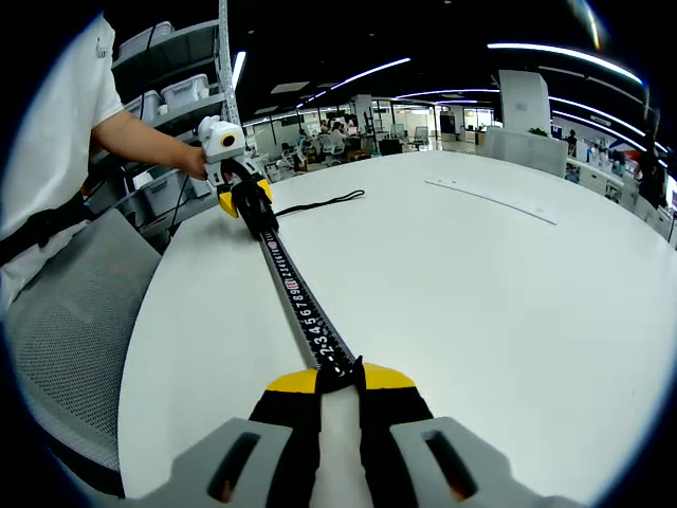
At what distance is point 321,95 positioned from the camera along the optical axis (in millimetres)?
4962

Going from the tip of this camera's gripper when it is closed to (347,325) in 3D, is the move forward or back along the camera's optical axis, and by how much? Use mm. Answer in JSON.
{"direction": "forward", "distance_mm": 39}

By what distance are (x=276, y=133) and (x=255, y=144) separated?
2.105 feet

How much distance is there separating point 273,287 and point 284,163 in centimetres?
489.3

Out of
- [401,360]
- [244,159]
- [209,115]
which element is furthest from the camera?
[209,115]

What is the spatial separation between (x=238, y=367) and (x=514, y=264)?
0.899ft

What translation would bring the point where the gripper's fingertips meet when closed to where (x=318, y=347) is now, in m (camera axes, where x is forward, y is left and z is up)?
(0.008, 0.019, 0.007)

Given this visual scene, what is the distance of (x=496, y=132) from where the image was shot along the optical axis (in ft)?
2.432

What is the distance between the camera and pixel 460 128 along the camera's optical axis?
16.203ft

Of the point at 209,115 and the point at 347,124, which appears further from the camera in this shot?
the point at 347,124

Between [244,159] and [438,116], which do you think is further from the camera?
[438,116]

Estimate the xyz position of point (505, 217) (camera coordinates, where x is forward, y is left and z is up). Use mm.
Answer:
(274, -250, 67)

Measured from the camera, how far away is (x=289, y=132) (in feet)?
17.276

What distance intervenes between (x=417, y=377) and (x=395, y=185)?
1.394 feet

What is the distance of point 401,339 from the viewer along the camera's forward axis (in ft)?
0.477

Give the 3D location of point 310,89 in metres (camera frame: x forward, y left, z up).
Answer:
(4.581, 0.849, 4.525)

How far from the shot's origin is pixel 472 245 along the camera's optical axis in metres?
0.228

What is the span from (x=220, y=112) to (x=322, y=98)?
526.1 cm

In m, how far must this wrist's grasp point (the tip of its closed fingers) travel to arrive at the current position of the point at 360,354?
0.018

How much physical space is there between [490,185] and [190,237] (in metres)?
0.687

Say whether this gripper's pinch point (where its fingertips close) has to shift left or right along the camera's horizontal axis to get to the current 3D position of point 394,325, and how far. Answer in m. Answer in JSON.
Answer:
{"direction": "right", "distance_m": 0.034}

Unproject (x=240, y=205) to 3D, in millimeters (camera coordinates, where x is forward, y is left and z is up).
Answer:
(306, 154, 84)

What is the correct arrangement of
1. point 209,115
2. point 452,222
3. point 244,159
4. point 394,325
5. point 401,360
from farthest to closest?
point 209,115
point 244,159
point 452,222
point 394,325
point 401,360

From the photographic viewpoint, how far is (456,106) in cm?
473.8

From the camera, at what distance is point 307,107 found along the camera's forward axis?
5.128m

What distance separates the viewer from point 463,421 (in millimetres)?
86

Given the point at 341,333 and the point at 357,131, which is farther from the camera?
the point at 357,131
